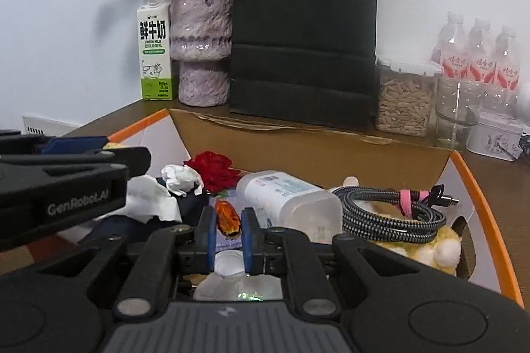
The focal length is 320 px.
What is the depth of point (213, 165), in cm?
33.0
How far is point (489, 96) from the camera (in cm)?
42.9
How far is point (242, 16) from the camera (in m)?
0.54
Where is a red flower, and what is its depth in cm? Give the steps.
Location: (213, 169)
Edge pixels: (200, 153), (231, 188)
Apparent span = sqrt((231 - 200)^2 + (188 - 153)^2) = 47 px
Physical span ≈ 5.2 cm
Depth = focal length * physical span / apparent span = 320 * 5.2 / 47 = 35.4 cm
